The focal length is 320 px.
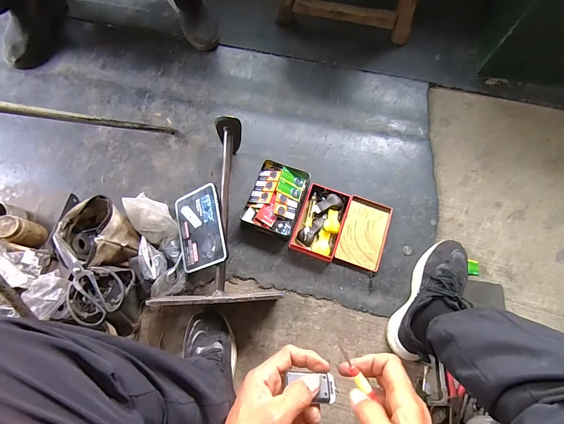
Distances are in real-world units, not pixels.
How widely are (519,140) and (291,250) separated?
0.649 meters

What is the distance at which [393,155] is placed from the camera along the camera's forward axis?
77.7cm

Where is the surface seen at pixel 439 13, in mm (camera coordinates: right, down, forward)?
(407, -513, 824)

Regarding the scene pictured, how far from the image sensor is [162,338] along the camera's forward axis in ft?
2.076

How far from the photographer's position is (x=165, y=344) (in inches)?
24.84

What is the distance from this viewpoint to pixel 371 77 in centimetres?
84.8

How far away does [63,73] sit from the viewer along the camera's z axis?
0.801 metres

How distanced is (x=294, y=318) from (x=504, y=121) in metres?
0.730

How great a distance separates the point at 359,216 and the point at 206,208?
341mm

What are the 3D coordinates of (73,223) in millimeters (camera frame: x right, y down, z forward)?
(-414, 23, 633)

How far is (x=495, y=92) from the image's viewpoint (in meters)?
0.841

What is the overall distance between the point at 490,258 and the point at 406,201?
0.743 ft

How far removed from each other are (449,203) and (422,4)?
1.712ft

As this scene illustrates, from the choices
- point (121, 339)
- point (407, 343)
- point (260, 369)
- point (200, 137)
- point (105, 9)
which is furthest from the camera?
point (105, 9)

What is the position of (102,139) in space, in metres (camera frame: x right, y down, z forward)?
(-0.423, -0.171, 0.749)

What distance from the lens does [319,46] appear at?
0.848 m

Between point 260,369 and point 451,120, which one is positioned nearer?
point 260,369

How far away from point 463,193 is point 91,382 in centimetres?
80.1

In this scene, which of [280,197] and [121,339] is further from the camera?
[280,197]

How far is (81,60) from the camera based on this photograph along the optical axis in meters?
0.822

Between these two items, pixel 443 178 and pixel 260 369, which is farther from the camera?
pixel 443 178

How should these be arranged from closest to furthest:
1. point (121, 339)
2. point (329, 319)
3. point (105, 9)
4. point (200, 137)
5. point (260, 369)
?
1. point (260, 369)
2. point (121, 339)
3. point (329, 319)
4. point (200, 137)
5. point (105, 9)

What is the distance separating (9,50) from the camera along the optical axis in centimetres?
77.4
